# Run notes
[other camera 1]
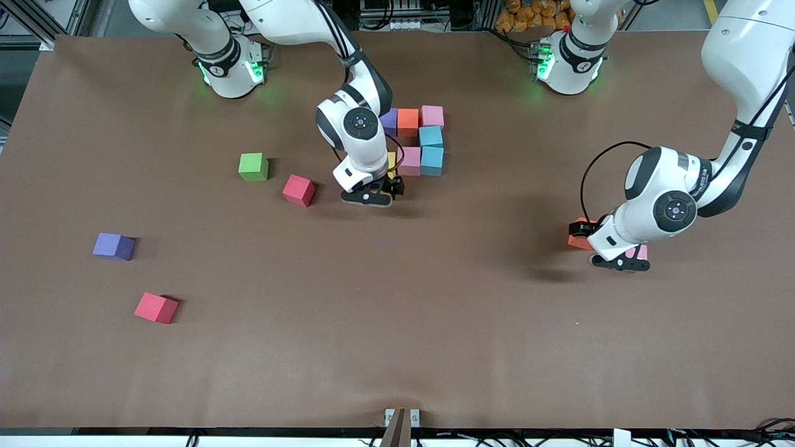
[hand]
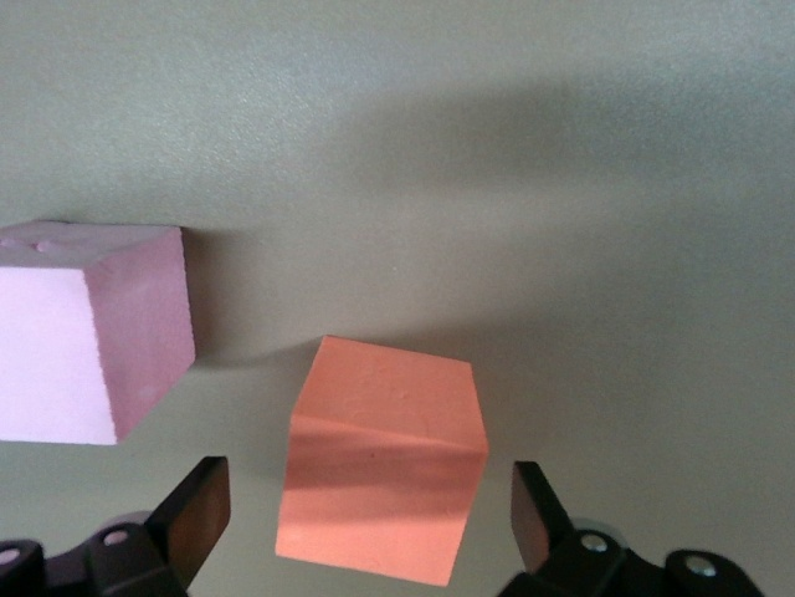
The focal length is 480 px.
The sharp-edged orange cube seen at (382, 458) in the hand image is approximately 2.4 inches in width.
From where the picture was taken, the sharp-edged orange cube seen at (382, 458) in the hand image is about 5.9 inches away.
